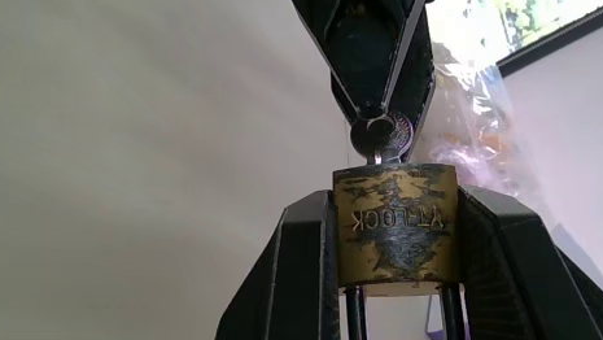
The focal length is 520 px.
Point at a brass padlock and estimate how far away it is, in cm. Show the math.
Position in the image: (397, 208)
Opposite edges: (395, 164), (397, 295)
Span in pixels = √((397 - 395)² + (295 - 164)²) = 131 px
True span ≈ 2.4 cm
Distance from the camera = focal length · true span / span in pixels = 520 · 2.4 / 131 = 9.5 cm
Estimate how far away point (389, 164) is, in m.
0.10
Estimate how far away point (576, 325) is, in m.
0.06
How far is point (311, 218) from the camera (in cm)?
8.4
